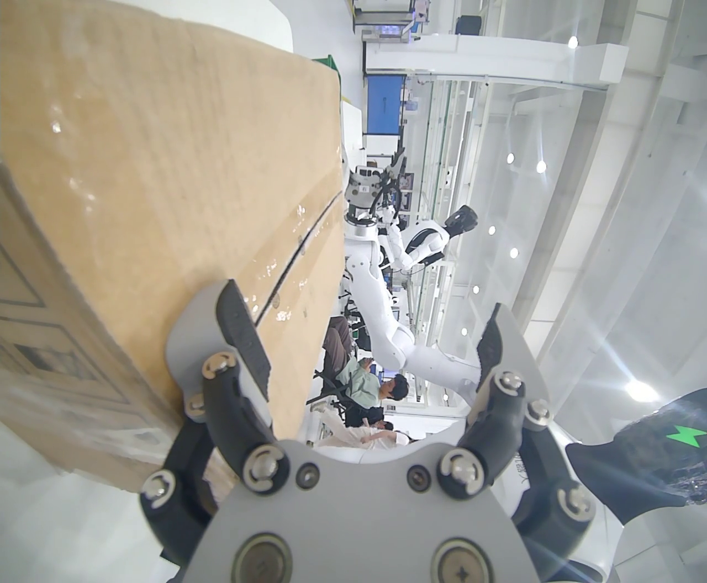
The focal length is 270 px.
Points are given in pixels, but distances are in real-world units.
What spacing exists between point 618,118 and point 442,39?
298.3cm

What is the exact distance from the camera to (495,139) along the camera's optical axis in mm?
5525

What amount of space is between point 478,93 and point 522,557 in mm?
6869

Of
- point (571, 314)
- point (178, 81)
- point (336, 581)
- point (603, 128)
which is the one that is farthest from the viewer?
point (571, 314)

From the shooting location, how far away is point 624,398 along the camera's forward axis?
4128 mm

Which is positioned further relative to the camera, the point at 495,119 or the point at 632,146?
the point at 495,119

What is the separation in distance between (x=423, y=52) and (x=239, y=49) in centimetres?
570.2

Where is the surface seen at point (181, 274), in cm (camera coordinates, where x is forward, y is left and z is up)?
(8.2, 5.7, 0.5)

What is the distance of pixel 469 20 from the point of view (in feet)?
13.429

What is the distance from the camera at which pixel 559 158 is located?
14.820 feet

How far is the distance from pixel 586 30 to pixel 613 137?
171.9 cm

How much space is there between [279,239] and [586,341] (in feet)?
20.695

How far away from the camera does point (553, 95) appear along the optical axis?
173.26 inches

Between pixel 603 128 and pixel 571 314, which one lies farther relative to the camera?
pixel 571 314

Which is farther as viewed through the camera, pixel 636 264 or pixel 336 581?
pixel 636 264

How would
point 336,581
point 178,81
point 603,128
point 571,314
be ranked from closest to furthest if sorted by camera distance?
point 336,581 < point 178,81 < point 603,128 < point 571,314

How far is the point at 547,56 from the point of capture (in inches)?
149.91

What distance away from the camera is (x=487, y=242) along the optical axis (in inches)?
255.31

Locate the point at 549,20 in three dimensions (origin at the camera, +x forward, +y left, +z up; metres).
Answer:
(3.883, -3.141, 4.525)

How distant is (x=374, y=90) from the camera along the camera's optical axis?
188.93 inches

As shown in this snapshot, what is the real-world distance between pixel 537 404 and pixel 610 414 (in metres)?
6.472

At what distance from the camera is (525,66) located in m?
3.955

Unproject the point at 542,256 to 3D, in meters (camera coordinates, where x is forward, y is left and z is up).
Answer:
(5.263, -3.673, 0.705)
